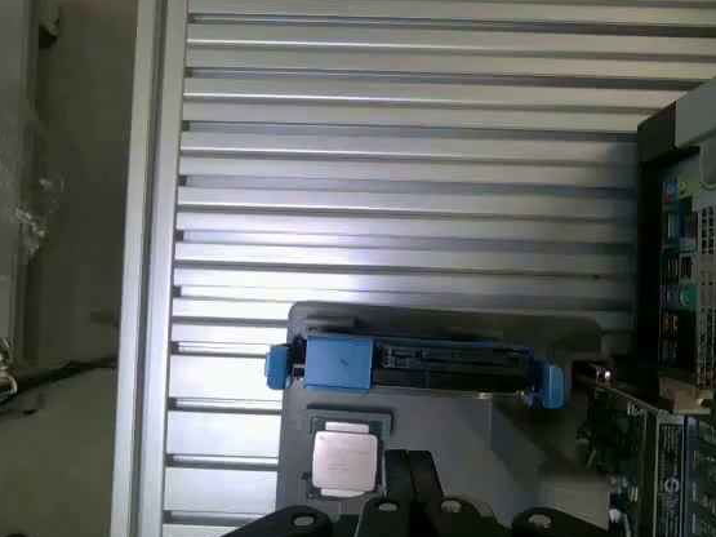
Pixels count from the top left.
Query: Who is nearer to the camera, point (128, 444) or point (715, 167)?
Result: point (715, 167)
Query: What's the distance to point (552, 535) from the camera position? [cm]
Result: 9.6 centimeters
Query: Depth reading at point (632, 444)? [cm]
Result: 27.3 centimeters
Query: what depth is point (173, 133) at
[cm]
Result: 37.0 centimeters
